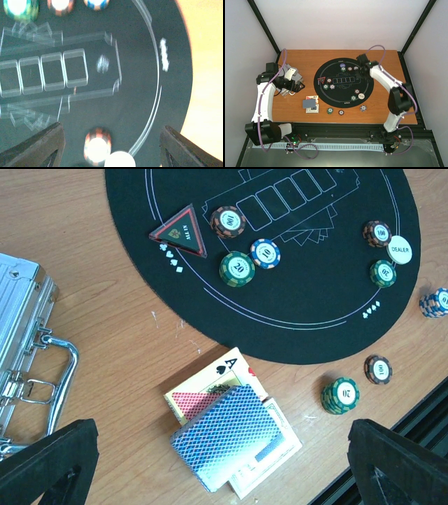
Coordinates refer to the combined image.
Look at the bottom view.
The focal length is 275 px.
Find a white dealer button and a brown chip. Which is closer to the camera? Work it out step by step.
White dealer button: pixel (399, 249), depth ≈ 42.5 cm
Brown chip: pixel (378, 369), depth ≈ 37.0 cm
Comparison: 37.0 < 42.5
Closer: brown chip
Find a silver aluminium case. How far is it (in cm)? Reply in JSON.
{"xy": [21, 330], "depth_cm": 21.9}
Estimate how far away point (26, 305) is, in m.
0.215
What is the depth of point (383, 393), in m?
0.373
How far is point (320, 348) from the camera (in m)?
0.355
